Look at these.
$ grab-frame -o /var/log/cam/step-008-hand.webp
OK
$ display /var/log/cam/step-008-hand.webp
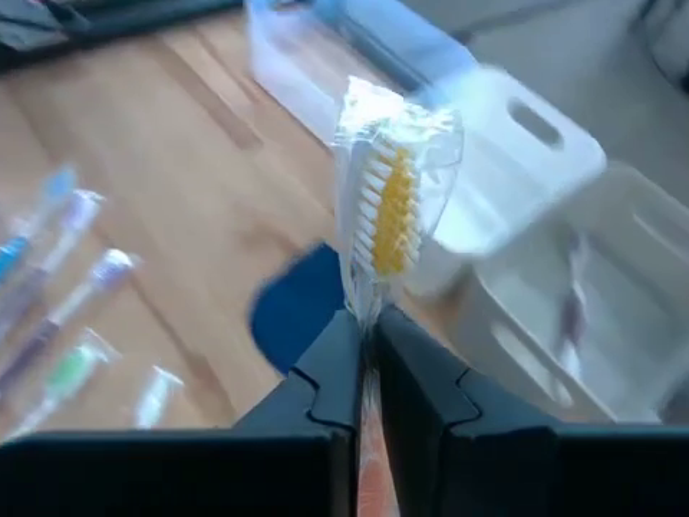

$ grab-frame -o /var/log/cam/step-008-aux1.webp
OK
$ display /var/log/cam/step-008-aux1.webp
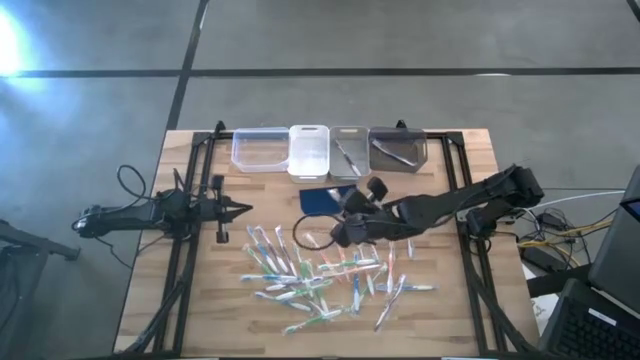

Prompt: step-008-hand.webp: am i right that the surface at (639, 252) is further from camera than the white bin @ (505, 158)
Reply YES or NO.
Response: NO

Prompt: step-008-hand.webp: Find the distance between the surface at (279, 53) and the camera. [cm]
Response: It's about 45.0 centimetres away.

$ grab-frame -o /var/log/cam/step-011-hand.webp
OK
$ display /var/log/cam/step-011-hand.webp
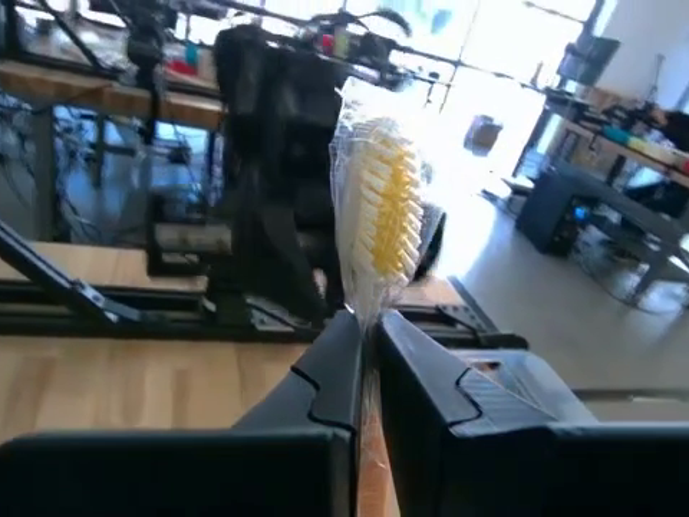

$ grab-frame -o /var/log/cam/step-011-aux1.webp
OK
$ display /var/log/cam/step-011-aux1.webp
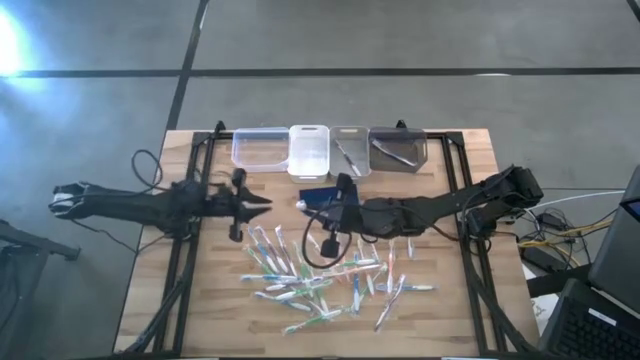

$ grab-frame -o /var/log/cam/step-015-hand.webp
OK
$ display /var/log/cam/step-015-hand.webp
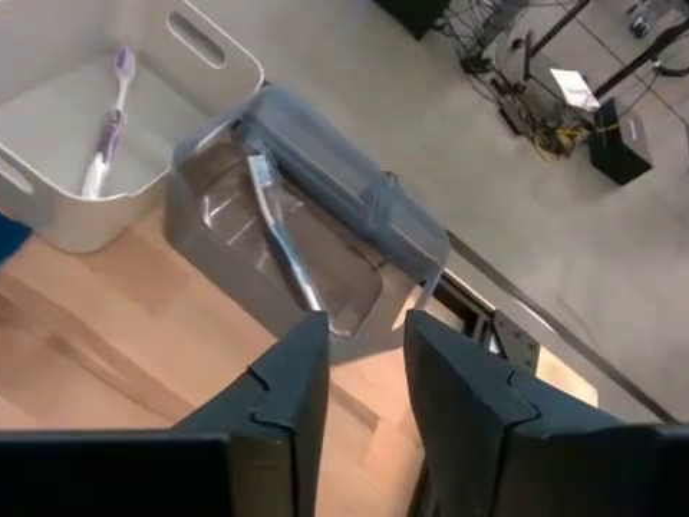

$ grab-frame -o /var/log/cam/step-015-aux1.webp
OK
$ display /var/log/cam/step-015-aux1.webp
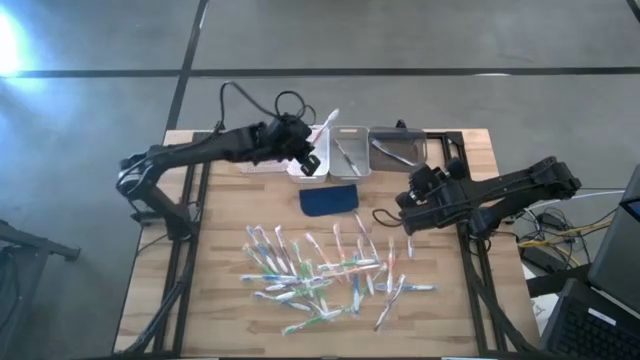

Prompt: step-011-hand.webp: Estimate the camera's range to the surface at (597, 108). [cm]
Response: Maybe 367.3 centimetres.

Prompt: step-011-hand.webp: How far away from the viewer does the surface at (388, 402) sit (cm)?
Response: Depth: 8.9 centimetres.

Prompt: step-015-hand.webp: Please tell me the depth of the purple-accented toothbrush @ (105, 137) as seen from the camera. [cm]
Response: That's 34.8 centimetres.

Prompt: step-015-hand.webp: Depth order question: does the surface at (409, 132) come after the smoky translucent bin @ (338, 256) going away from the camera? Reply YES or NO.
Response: YES

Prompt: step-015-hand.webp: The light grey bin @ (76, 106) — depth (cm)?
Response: 35.4 centimetres.

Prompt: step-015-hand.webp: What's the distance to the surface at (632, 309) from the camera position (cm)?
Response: The camera is 241.8 centimetres from the surface at (632, 309).

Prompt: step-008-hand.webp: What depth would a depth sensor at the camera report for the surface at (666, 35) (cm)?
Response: Somewhere near 256.4 centimetres.

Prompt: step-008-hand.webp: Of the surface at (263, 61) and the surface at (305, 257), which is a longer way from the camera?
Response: It's the surface at (263, 61).

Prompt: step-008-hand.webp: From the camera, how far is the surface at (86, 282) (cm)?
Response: Its depth is about 33.1 centimetres.

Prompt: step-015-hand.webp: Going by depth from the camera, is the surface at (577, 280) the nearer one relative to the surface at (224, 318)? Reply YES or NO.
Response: NO

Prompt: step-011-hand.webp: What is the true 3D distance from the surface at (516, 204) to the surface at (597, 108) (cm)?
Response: It's about 97.4 centimetres.

